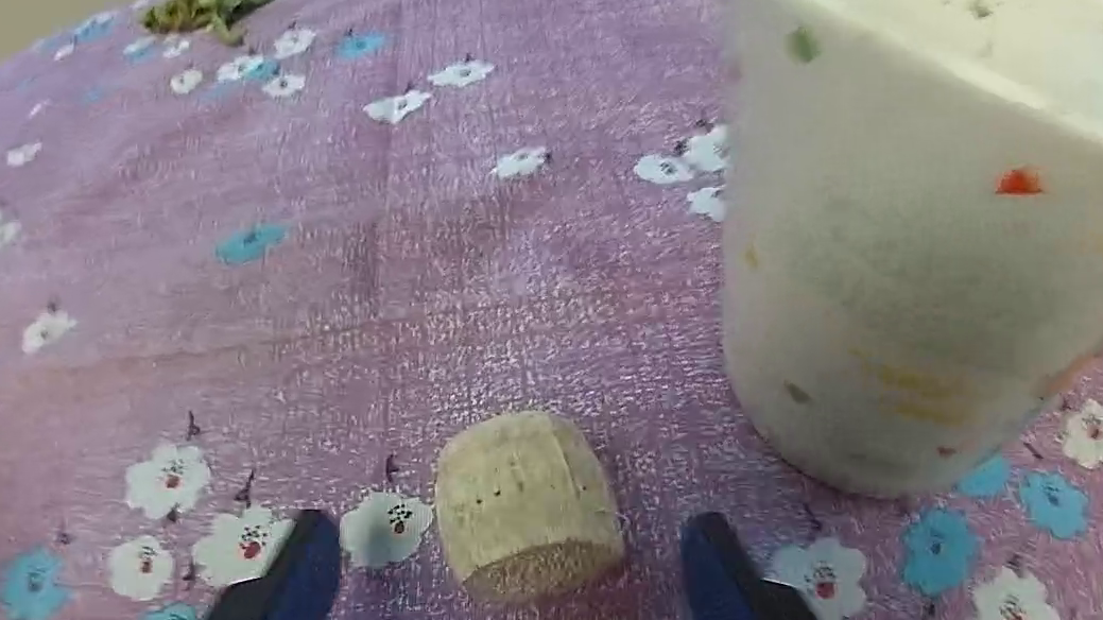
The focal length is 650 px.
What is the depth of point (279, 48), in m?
0.307
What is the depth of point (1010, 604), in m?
0.104
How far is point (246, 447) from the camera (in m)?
0.155
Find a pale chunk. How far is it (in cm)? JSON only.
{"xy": [527, 524], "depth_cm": 10.7}
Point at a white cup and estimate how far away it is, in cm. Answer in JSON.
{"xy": [946, 196], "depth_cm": 6.3}
